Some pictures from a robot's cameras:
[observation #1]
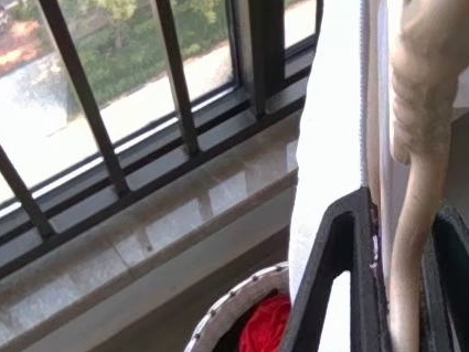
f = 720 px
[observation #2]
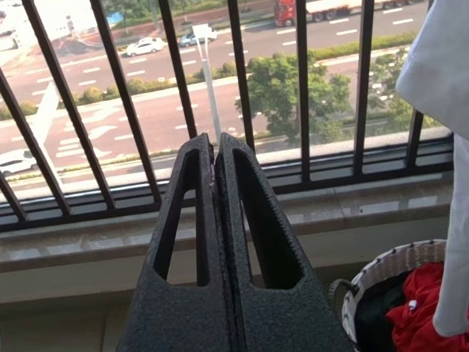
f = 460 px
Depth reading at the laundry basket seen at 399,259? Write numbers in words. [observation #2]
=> Eight hundred sixty-nine millimetres.
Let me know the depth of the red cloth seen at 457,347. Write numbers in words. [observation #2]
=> Seven hundred twenty-five millimetres.
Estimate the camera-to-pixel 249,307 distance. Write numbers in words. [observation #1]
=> Nine hundred twenty-seven millimetres.
